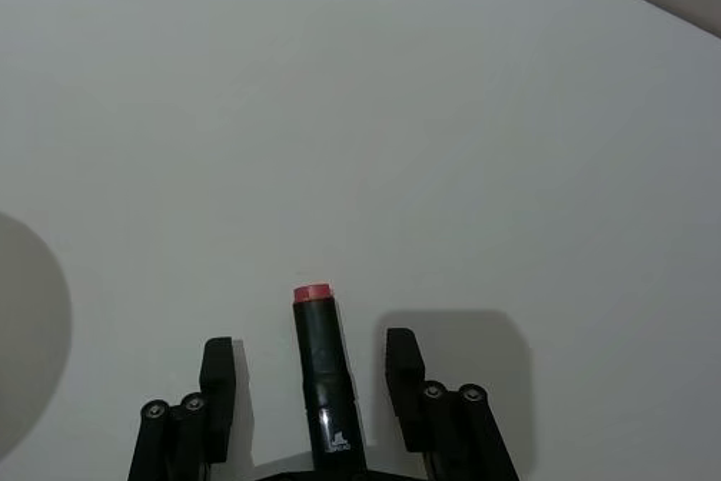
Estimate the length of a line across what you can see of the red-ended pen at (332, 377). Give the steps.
True size ≈ 1.5 cm
Endpoints: (303, 382), (351, 375)
Size in pixels = √((351 − 303)² + (382 − 375)²) = 49 px
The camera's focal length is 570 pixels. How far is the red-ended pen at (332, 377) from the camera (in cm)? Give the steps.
Distance = focal length × true size / size in pixels = 570 × 1.5 / 49 = 17.4 cm
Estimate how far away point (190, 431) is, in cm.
14.0
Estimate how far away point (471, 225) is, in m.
0.210
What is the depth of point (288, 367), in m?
0.186
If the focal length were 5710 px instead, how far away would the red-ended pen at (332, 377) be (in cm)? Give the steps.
Distance = focal length × true size / size in pixels = 5710 × 1.5 / 49 = 174.8 cm
